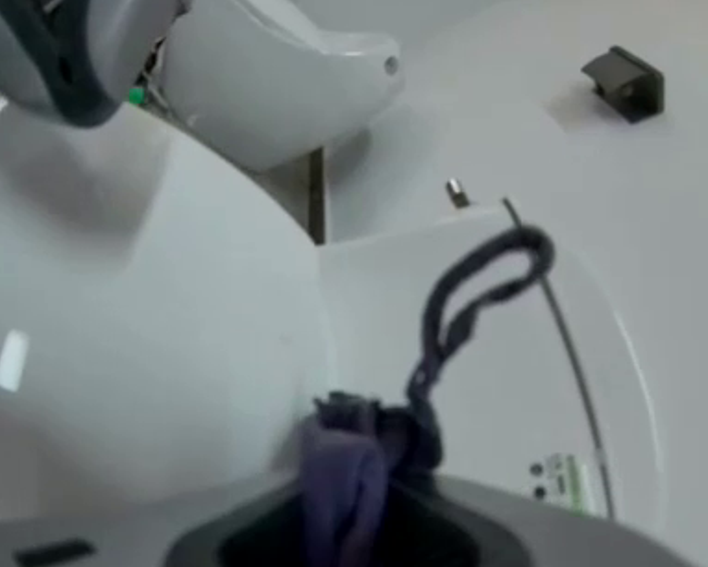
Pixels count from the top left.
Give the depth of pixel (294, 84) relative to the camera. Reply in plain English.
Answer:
From where the picture was taken, pixel (294, 84) is about 27.4 inches away.
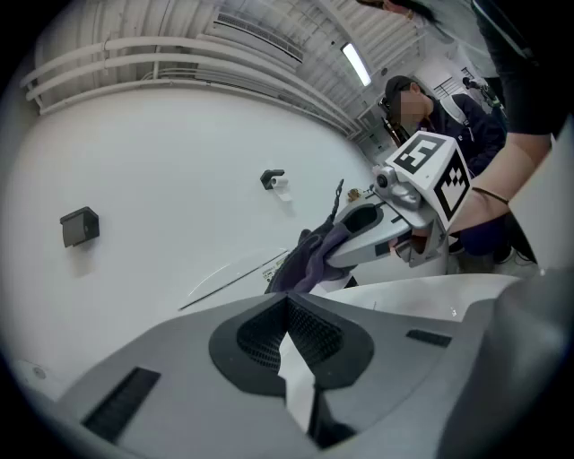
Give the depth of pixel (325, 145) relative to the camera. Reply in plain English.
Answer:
From where the picture was taken, pixel (325, 145) is about 78.1 inches away.
